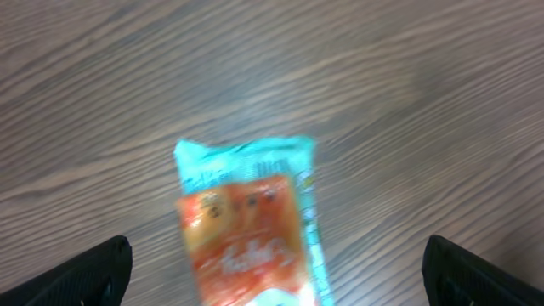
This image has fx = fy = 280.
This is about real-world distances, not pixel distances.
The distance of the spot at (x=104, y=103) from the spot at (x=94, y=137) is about 3.2cm.
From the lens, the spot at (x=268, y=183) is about 13.0cm away.
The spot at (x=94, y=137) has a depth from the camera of 24.5cm.
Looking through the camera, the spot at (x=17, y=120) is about 24.0cm away.
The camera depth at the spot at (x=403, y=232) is 26.4cm.
